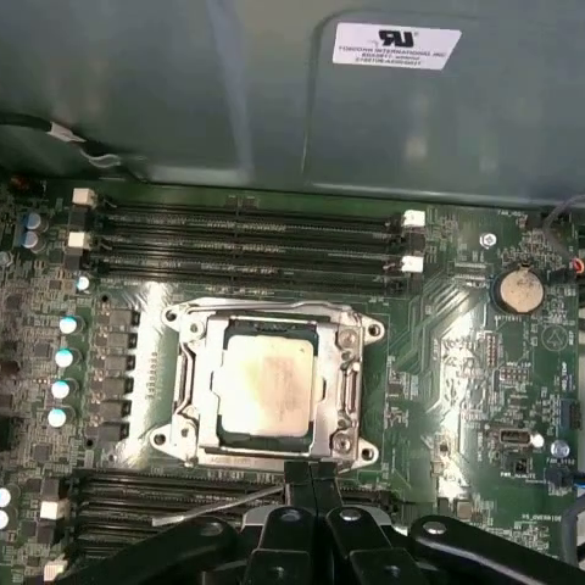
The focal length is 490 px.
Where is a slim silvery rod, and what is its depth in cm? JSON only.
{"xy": [217, 506], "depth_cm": 20.8}
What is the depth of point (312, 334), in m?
0.218
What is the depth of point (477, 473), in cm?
21.7
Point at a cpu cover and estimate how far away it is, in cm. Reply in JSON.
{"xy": [350, 380], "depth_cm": 21.5}
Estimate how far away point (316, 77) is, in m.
0.138
